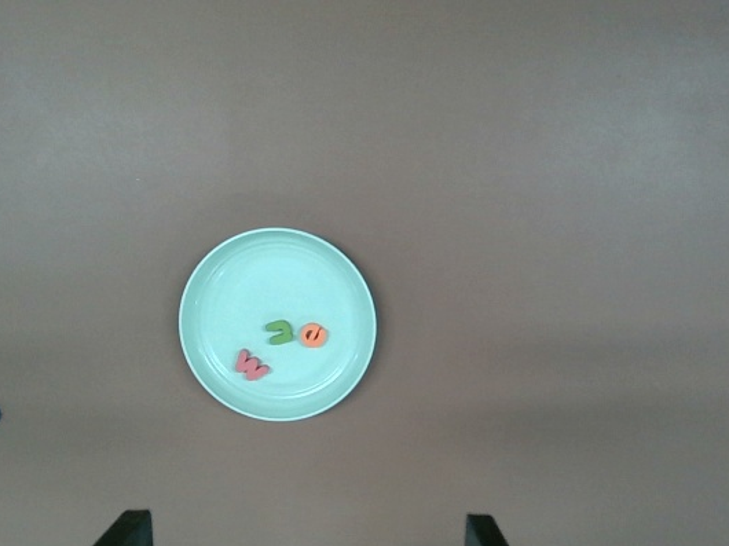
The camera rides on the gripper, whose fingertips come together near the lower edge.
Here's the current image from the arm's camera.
Prompt: How far ahead of your fingertips is the blue plate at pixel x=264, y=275, counting only the way the gripper faces?
Response: Roughly 38.9 centimetres ahead of the tips.

Prompt: Tell me whether the blue plate sits left of the fingers. Answer yes or no.
Response: yes

Prompt: In camera terms, does the TCP go up or down to point at the blue plate?
Response: Up from the camera's view.

